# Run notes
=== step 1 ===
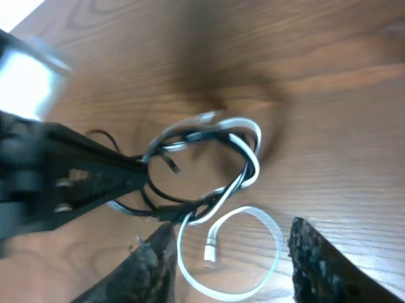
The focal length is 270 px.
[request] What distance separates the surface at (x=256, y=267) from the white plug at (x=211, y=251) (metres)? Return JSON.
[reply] {"result_m": 0.063}
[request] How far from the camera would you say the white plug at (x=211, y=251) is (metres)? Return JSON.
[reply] {"result_m": 0.333}
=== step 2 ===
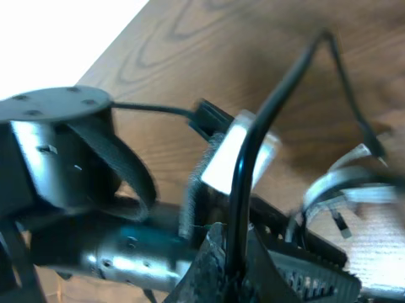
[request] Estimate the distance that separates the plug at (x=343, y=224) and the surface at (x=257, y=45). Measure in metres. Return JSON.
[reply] {"result_m": 0.224}
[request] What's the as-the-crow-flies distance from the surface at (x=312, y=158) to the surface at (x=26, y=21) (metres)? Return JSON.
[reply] {"result_m": 0.591}
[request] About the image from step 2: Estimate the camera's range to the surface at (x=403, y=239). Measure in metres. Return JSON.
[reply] {"result_m": 0.214}
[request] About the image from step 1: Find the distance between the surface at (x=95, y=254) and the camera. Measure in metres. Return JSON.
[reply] {"result_m": 0.497}
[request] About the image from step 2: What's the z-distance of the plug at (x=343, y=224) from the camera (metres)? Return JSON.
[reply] {"result_m": 0.252}
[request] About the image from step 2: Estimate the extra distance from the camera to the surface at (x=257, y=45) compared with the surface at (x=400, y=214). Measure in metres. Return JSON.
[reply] {"result_m": 0.113}
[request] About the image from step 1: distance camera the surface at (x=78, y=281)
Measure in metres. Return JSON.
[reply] {"result_m": 0.530}
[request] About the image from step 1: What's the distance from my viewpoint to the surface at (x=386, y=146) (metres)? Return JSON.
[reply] {"result_m": 0.216}
